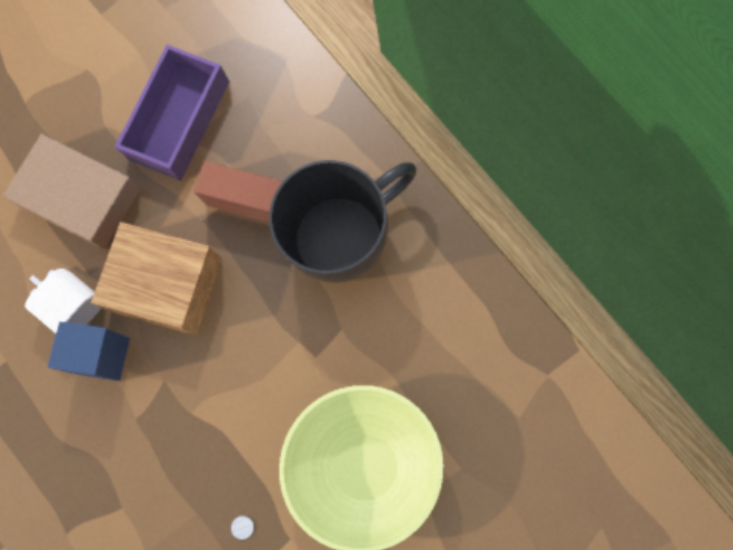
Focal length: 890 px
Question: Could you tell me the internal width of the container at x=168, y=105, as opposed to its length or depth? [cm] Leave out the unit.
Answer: 5

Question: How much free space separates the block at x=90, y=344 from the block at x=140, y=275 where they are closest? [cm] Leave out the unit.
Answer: 2

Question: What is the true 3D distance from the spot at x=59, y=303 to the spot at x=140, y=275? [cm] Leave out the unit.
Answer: 7

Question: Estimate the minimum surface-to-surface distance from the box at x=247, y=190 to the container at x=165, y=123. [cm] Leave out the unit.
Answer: 3

